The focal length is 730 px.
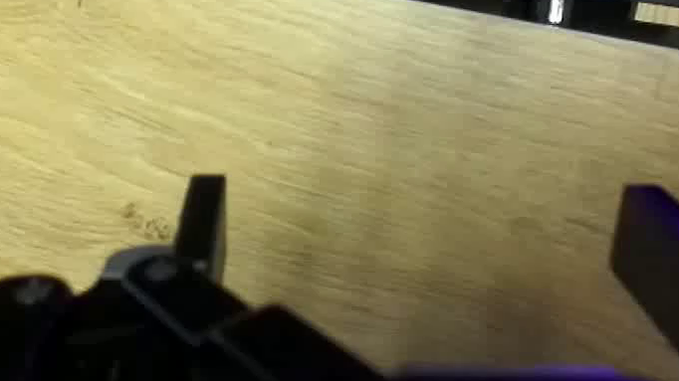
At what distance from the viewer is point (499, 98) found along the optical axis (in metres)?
0.289

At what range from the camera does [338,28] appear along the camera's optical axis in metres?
0.291

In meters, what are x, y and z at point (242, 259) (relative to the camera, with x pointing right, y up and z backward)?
(-0.043, -0.030, -0.319)

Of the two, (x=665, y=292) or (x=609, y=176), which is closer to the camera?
(x=665, y=292)

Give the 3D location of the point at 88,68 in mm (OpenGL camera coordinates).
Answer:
(-111, 54, -310)

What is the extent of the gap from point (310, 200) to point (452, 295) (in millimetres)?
70

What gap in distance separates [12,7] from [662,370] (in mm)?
309

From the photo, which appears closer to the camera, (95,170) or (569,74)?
(569,74)

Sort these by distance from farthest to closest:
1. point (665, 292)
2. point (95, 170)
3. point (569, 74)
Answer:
point (95, 170), point (569, 74), point (665, 292)

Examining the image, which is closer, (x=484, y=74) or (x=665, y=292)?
(x=665, y=292)

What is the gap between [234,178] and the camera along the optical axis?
0.311 meters

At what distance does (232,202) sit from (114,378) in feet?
0.660

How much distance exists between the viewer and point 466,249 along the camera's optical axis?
0.304 meters

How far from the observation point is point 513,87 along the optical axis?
0.943 ft

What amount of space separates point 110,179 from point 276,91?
8.7 centimetres

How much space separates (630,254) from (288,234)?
0.565 feet

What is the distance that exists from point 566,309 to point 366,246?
0.082 metres

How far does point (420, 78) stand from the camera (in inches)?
11.46

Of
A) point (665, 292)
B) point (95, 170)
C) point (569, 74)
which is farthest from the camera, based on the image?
point (95, 170)

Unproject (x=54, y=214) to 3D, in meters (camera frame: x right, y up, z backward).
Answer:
(-0.132, -0.011, -0.328)

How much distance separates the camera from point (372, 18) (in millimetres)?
289

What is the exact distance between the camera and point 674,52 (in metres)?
0.278

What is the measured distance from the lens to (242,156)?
1.012 ft
